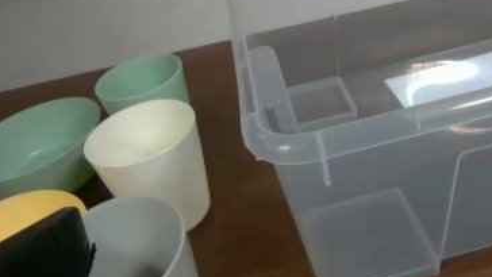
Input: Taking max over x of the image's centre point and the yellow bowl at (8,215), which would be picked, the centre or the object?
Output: the centre
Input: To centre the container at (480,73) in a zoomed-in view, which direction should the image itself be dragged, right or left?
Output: left
